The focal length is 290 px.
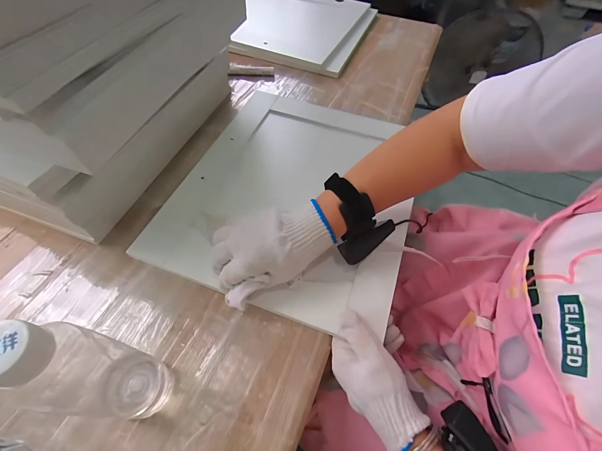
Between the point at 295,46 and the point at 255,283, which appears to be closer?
the point at 255,283

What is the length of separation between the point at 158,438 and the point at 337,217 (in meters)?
0.283

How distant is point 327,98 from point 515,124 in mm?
406

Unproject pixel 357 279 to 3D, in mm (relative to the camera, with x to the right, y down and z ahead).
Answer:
(71, 67, 366)

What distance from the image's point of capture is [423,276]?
17.91 inches

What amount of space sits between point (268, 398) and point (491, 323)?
23.9 cm

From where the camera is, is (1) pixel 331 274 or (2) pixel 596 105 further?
(1) pixel 331 274

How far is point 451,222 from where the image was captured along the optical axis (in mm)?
564

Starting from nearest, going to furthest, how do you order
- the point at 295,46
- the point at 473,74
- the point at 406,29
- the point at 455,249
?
1. the point at 455,249
2. the point at 406,29
3. the point at 295,46
4. the point at 473,74

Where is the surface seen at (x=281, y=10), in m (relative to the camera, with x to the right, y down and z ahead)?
(-0.054, -0.609, 0.832)

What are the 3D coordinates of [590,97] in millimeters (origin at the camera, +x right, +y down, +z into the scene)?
(203, -90, 206)

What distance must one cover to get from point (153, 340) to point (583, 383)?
37.3 centimetres

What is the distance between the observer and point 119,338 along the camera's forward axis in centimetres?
32.5

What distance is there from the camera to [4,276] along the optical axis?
0.373 metres

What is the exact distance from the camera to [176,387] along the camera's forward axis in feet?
1.004

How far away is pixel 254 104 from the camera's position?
1.799ft

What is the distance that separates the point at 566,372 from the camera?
0.200 meters

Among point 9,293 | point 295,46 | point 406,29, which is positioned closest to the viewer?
point 9,293

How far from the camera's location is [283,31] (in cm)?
90.1

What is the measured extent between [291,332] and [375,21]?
821 mm

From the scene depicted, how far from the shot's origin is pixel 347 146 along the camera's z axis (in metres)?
0.508

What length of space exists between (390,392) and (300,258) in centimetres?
15.6

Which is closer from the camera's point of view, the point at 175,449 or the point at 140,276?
the point at 175,449
